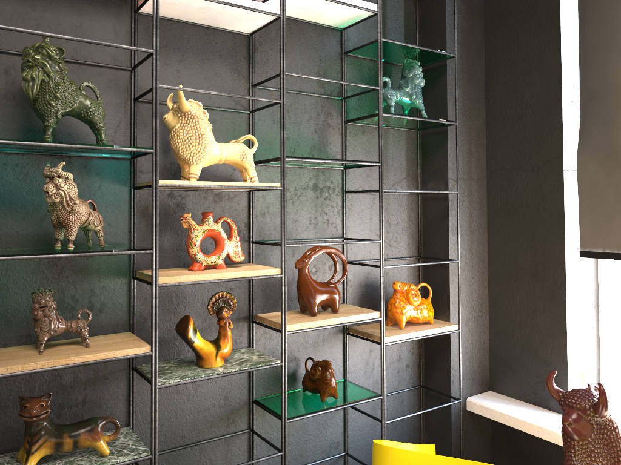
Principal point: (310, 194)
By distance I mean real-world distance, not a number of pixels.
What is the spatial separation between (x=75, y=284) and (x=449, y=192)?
1681mm

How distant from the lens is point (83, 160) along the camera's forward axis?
1.93 m

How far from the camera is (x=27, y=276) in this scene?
1.82 m

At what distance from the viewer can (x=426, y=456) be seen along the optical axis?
1387 mm

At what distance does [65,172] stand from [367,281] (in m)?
1.51

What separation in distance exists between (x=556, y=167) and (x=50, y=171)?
7.09ft

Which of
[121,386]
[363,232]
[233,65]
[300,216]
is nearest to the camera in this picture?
[121,386]

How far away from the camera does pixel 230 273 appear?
6.38 feet

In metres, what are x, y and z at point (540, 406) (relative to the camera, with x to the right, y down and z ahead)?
(1.11, 1.03, 2.60)

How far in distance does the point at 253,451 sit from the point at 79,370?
2.70ft

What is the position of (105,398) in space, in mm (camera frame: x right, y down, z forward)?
(-744, 742, 1943)

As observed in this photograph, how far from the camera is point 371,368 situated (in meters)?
2.63

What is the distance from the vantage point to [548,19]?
2587 mm

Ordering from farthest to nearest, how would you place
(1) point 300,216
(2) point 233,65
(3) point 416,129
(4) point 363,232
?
(3) point 416,129 → (4) point 363,232 → (1) point 300,216 → (2) point 233,65

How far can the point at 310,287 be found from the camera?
223 cm

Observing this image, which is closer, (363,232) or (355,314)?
(355,314)

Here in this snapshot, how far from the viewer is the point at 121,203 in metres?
1.99

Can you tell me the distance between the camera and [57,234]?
170cm

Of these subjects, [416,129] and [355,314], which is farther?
[416,129]

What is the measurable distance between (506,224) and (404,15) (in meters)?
1.22

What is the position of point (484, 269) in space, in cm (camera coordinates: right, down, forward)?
(93, 40, 285)

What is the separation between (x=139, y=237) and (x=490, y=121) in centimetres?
189

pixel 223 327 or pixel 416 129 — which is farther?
pixel 416 129
